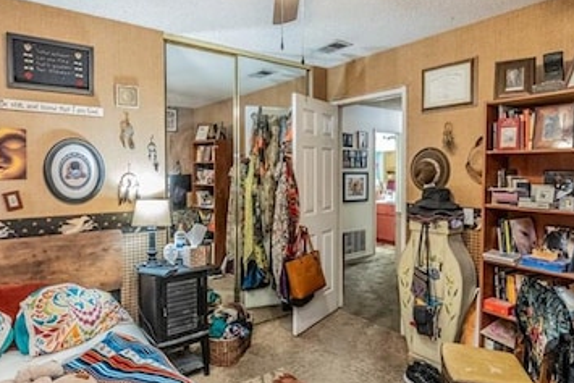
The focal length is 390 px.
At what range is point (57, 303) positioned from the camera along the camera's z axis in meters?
2.11

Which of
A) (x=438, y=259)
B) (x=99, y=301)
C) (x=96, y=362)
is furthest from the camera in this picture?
(x=438, y=259)

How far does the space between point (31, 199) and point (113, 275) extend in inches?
28.4

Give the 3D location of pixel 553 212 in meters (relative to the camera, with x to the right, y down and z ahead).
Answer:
(1.58, 0.12, 2.22)

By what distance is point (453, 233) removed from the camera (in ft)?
8.80

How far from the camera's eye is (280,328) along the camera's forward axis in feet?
11.3

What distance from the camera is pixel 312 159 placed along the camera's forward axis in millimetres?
3493

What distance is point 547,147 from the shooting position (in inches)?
88.8

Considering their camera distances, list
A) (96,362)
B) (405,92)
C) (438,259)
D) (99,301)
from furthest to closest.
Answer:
1. (405,92)
2. (438,259)
3. (99,301)
4. (96,362)

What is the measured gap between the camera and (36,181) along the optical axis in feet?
8.31

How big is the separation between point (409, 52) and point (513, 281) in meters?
2.00

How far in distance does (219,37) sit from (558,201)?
2.67m

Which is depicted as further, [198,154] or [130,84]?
[198,154]

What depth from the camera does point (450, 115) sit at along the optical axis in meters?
3.00

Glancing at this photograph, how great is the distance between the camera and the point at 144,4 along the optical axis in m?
2.47

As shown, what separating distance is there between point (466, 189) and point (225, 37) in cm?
225

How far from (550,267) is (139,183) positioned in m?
2.76

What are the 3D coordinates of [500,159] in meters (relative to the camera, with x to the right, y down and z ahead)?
(1.47, -0.23, 2.58)

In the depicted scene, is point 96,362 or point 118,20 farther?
point 118,20

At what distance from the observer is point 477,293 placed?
8.82 ft

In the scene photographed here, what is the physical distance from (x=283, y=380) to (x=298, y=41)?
8.52ft

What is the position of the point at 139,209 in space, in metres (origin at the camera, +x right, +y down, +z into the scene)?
(-0.99, 0.12, 2.64)
